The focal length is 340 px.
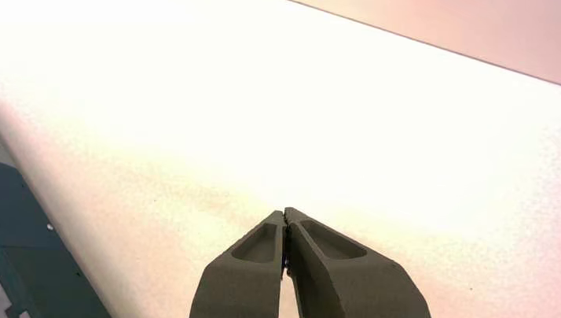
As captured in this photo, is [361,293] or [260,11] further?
[260,11]

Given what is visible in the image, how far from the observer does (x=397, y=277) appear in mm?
80

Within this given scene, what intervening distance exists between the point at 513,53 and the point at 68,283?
17.85 inches

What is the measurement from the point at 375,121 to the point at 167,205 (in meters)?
0.213

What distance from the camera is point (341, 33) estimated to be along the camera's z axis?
366mm

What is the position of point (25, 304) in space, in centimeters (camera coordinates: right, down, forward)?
(-15.8, 9.0, 19.8)

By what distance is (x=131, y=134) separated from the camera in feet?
1.066

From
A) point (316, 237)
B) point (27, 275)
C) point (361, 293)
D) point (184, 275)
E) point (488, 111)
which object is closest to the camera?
point (361, 293)

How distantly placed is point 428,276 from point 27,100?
1.395ft

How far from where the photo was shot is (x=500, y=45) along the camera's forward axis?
1.132 feet

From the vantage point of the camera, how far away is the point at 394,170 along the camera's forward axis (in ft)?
1.033

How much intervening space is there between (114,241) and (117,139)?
0.099 m

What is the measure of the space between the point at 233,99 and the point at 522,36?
0.292 m

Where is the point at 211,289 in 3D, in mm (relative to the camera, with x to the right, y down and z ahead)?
(-15, 29, 73)

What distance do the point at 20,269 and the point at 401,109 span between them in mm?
339

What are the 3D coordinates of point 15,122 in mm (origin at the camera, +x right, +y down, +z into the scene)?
(-273, -38, 329)

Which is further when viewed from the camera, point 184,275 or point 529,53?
point 529,53

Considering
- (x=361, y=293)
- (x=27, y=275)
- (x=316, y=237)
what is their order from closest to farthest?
(x=361, y=293), (x=316, y=237), (x=27, y=275)

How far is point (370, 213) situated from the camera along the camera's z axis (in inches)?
11.88

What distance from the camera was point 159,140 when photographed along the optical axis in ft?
1.060

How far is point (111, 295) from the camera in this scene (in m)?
0.276

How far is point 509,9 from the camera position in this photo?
32.9 cm
